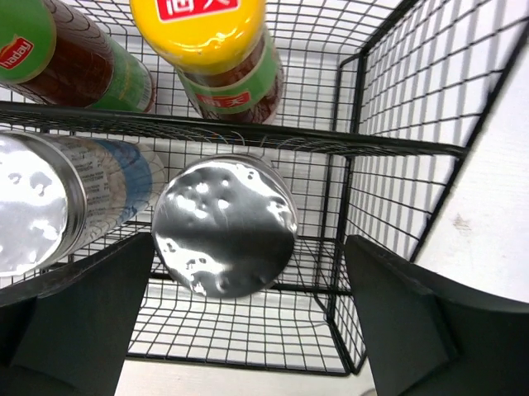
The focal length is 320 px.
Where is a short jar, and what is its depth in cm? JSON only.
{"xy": [226, 227], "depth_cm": 12.1}
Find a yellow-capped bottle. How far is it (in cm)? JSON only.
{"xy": [218, 58], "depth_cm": 7.9}
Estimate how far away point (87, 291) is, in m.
0.10
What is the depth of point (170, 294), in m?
0.32
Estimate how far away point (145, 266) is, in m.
0.14
